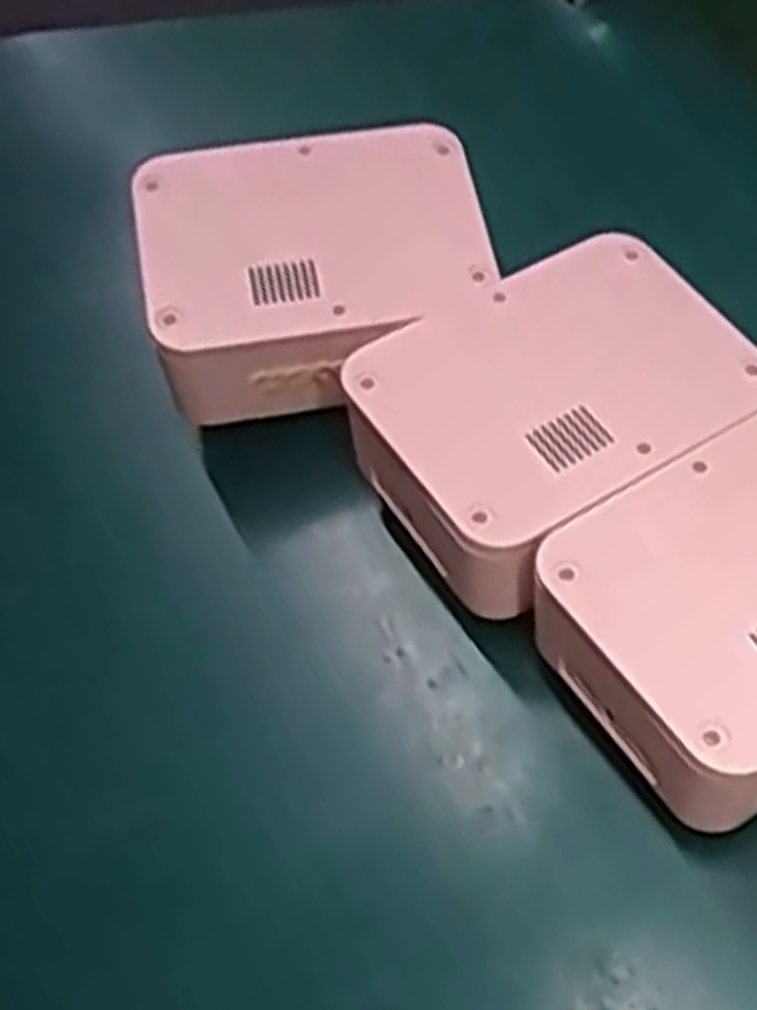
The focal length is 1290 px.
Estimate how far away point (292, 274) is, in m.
0.470
